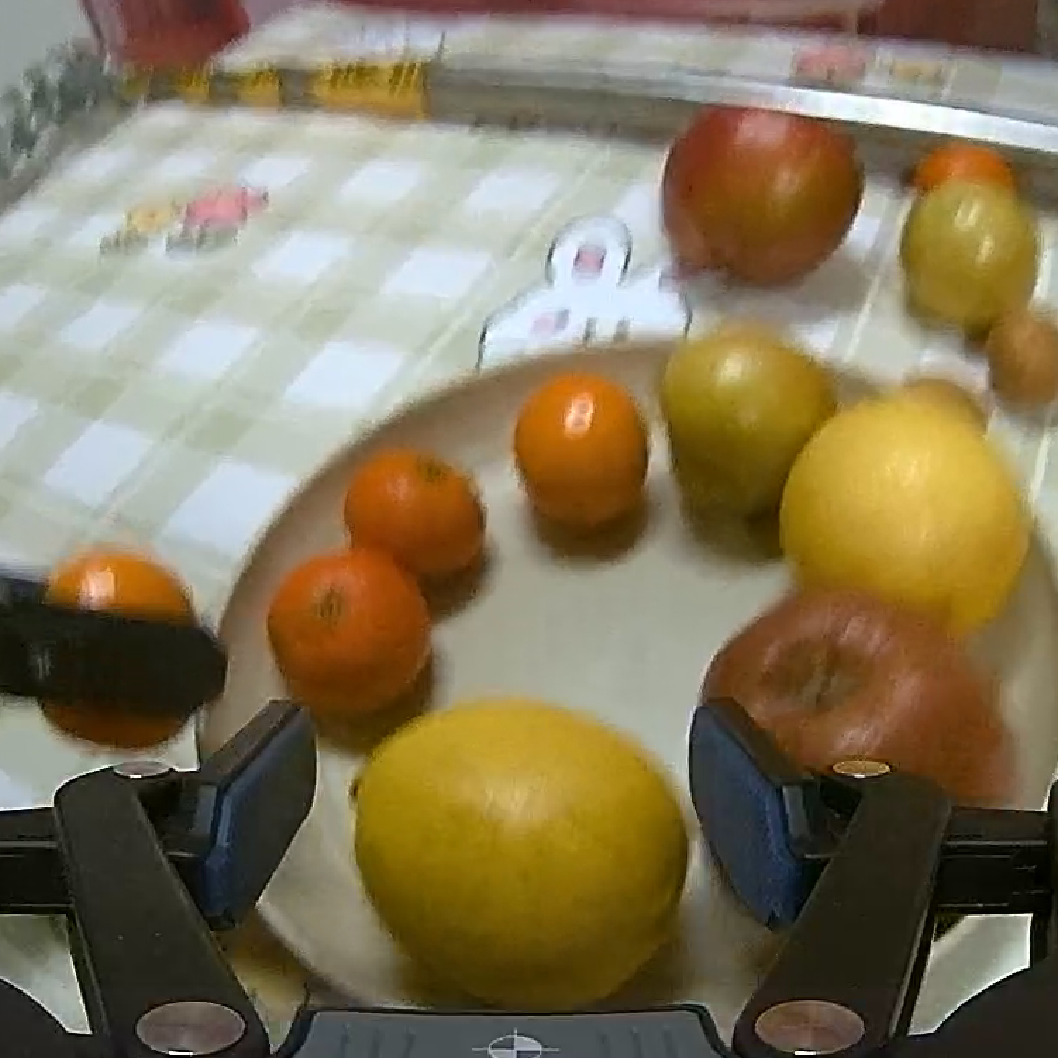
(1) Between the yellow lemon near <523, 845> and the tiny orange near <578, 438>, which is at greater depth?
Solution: the tiny orange
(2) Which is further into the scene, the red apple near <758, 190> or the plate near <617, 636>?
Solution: the red apple
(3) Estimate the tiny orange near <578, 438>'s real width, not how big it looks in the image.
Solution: 3.4 centimetres
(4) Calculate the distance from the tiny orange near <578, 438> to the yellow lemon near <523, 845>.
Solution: 14.6 centimetres
